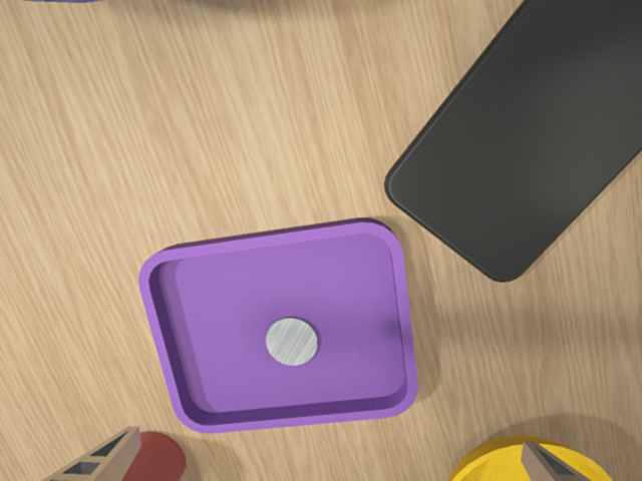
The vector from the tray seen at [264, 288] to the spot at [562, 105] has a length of 14.2 centimetres.
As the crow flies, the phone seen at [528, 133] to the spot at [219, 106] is 12.5 centimetres.
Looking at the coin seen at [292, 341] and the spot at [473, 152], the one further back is the coin seen at [292, 341].
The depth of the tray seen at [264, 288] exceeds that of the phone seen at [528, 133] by 2.8 centimetres.
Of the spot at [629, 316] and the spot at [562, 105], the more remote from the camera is the spot at [629, 316].
